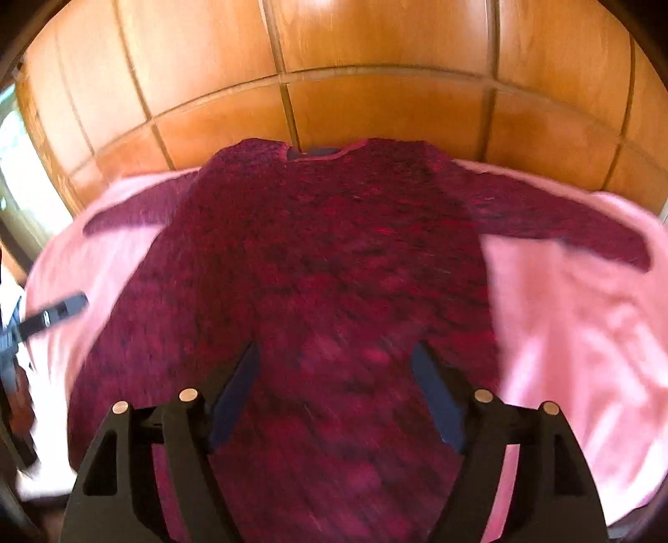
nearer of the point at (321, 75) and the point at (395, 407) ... The point at (395, 407).
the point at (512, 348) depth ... 15.8 cm.
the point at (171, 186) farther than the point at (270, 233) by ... 13.9 cm.
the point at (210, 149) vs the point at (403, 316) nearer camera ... The point at (403, 316).
